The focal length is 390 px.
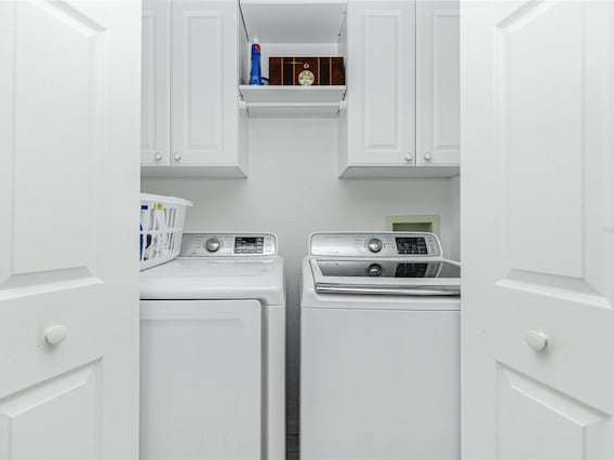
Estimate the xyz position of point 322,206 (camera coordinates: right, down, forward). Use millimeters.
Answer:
(86, -129, 2152)

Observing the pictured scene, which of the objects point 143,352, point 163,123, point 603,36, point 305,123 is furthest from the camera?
point 305,123

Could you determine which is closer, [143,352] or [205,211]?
[143,352]

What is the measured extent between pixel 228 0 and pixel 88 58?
115cm

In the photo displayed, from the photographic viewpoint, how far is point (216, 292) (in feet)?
3.44

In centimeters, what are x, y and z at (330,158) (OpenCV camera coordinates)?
(13, -40, 214)

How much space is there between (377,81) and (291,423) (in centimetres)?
174

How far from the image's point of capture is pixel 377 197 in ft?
7.09

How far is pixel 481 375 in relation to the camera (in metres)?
0.92

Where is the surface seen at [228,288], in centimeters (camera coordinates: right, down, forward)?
(-22, 16, 105)

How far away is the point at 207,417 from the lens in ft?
3.43

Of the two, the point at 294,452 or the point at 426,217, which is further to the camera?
the point at 426,217

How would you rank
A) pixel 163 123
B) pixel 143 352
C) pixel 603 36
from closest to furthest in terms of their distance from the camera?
pixel 603 36, pixel 143 352, pixel 163 123

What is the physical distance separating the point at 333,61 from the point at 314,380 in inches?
56.7

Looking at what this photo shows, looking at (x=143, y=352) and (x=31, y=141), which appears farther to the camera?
(x=143, y=352)

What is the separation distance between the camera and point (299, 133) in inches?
83.7

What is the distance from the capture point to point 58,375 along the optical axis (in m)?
0.74

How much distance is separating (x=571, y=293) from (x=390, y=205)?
1506mm

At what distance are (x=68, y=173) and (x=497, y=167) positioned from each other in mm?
882

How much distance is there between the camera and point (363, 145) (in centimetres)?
177

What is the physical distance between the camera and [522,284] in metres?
0.78

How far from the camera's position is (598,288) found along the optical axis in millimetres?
627

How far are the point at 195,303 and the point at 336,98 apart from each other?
124cm
